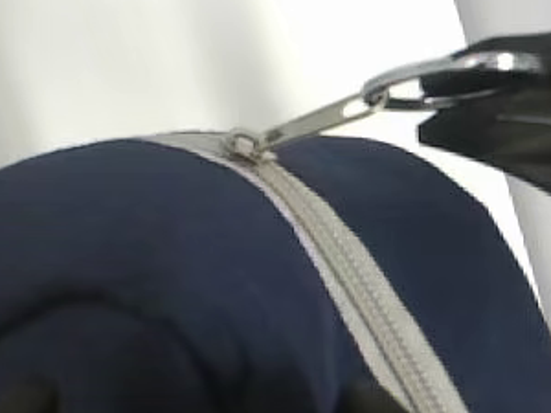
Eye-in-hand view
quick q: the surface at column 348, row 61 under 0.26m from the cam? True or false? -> False
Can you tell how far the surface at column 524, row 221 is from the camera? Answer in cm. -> 76.8cm
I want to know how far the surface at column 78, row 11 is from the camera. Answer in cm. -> 43.0cm
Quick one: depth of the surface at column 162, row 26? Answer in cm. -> 47.2cm
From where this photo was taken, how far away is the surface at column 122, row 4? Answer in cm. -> 45.4cm
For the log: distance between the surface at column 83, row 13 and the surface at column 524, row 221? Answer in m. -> 0.458m
